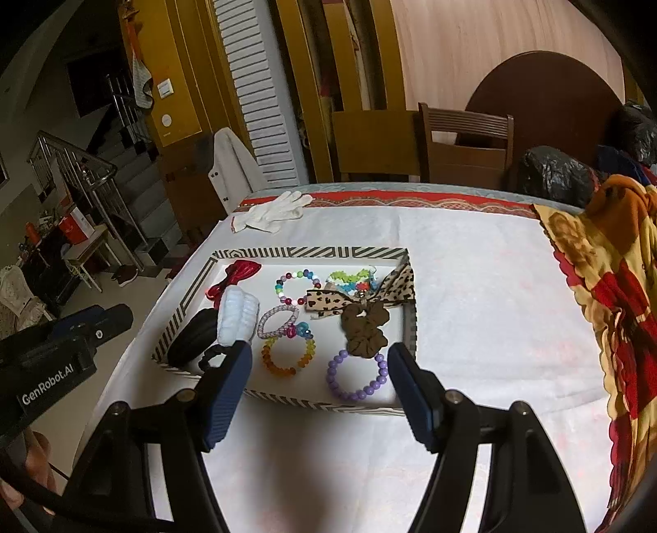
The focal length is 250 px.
Question: What distance is the spot at (363, 439) from the camera at (mm)? No need to be exact.
Answer: 214 millimeters.

Question: What distance is the spot at (518, 274) from the camera at (mm)? No need to be exact.
Answer: 313 millimeters.

Question: What distance is the spot at (207, 295) from the camera at (mm)? No need to be exact.
Answer: 380 millimeters.

Question: What distance is the spot at (259, 475) from the camera at (mm)? No need to be exact.
Answer: 198 millimeters.

Question: What distance is the spot at (120, 147) from the camera at (mm)? No need to be exact.
Answer: 2285 millimeters.

Question: What distance is the spot at (474, 344) from the camera at (mm)? No need to be exact.
Answer: 259 millimeters.

Question: How far is the spot at (207, 295) away from the spot at (363, 439) (mm)? No need to be exact.
Answer: Estimated: 310 millimeters.

Question: In this photo, does the spot at (171, 106) lie less than 400 millimeters from the point the shot was taken from? True or false?
Answer: false

